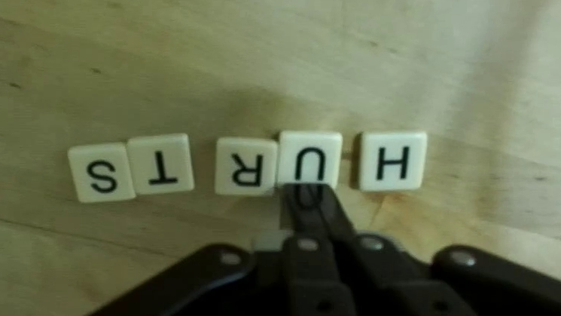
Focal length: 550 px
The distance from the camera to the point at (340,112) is 16.8 cm.
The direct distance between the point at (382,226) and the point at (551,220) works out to 5.3 cm.
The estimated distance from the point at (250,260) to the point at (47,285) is 10.4 cm.
